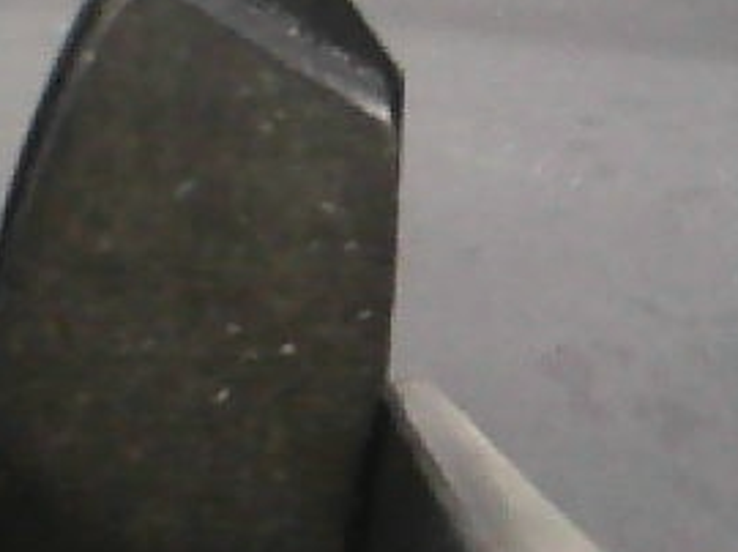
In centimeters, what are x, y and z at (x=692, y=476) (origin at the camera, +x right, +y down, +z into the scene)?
(11.3, 7.0, 51.6)

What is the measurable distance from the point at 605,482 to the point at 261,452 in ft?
1.295

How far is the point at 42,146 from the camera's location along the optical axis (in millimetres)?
118

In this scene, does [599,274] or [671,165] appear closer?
[599,274]

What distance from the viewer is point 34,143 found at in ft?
0.393

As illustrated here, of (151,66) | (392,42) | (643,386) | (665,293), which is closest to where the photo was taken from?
(151,66)

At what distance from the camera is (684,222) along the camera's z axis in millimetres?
659

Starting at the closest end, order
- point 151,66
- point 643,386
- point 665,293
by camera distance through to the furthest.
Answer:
point 151,66
point 643,386
point 665,293

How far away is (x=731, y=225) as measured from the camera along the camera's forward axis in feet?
2.163

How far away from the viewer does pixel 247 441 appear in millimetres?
128

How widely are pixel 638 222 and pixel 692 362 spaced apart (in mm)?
104

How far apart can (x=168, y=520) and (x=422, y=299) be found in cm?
46.2

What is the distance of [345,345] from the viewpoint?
0.419 feet

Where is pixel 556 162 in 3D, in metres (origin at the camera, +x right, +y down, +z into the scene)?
(0.093, -0.058, 0.699)

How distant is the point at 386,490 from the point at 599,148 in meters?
0.619

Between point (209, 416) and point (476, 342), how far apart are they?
44.5cm

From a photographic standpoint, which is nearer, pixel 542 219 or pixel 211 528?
pixel 211 528

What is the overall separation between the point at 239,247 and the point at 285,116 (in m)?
0.013

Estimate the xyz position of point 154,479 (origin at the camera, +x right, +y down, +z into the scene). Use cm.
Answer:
(-2.0, 1.9, 12.8)

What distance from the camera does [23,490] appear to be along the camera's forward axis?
0.413ft

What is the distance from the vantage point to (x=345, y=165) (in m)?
0.124

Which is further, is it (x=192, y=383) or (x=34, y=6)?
(x=34, y=6)

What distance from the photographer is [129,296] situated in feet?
0.401
